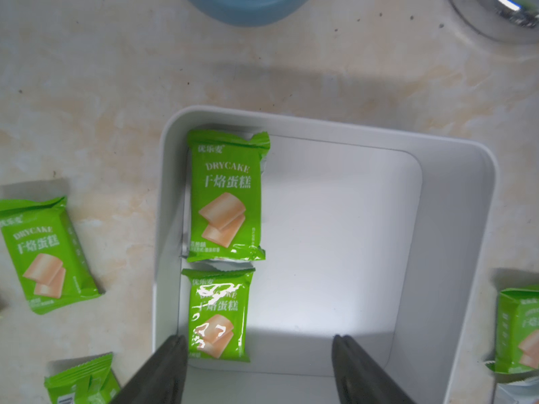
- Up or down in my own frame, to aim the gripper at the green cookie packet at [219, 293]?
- It's down in the gripper's frame.
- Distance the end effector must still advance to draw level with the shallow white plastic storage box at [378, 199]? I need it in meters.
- 0.097 m in the pointing direction.
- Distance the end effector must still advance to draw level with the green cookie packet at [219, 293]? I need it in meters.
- 0.052 m in the pointing direction.
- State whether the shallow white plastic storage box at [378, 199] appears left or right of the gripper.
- From what I can see, right.
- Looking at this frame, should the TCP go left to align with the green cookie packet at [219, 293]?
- Yes
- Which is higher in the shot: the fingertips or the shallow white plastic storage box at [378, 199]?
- The shallow white plastic storage box at [378, 199] is higher in the shot.
